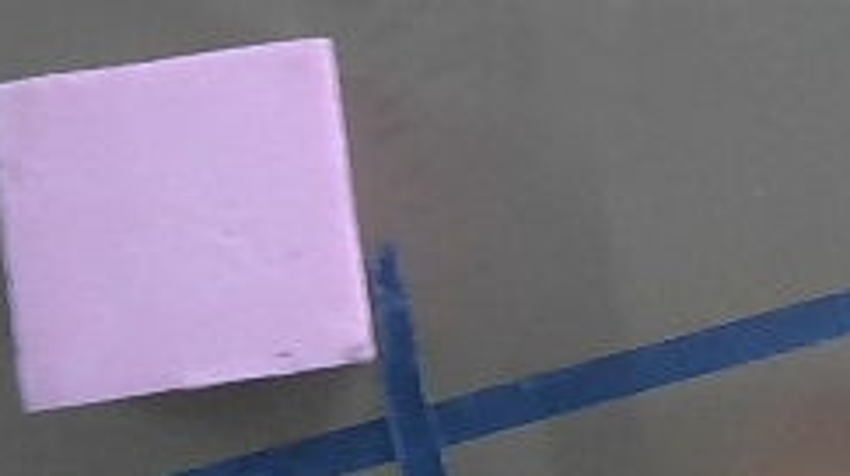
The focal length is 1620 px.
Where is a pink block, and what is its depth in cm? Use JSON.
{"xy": [176, 190], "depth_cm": 29.5}
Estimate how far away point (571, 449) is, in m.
0.357
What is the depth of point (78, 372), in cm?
29.2
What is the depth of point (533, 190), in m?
0.360
